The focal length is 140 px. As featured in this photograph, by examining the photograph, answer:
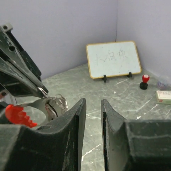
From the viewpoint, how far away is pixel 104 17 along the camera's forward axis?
0.845 meters

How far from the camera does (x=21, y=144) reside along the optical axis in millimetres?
35

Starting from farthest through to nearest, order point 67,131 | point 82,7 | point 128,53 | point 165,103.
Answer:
point 128,53, point 82,7, point 165,103, point 67,131

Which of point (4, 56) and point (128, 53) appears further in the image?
point (128, 53)

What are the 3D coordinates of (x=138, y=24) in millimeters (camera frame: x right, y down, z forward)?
(301, -349, 767)

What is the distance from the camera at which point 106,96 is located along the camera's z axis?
68.8 centimetres

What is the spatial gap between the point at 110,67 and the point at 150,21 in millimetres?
316

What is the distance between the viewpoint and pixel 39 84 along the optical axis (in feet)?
0.612

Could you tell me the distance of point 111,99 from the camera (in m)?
0.673

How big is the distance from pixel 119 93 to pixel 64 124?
65.0 centimetres

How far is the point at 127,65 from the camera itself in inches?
30.90

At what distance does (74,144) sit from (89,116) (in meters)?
0.531

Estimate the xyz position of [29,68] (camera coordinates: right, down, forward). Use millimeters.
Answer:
(-92, -29, 242)

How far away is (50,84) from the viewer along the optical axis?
0.796 metres

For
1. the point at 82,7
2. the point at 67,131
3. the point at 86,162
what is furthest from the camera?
the point at 82,7

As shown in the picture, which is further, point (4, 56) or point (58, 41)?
point (58, 41)

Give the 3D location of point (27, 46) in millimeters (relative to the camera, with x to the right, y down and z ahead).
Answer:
(-283, -190, 714)

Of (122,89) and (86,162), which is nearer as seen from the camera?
(86,162)

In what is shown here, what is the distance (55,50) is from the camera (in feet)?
2.626

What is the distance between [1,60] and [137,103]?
578 mm

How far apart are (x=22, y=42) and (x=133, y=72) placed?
1.936 feet

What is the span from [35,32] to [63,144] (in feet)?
2.396

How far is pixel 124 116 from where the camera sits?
1.948 feet
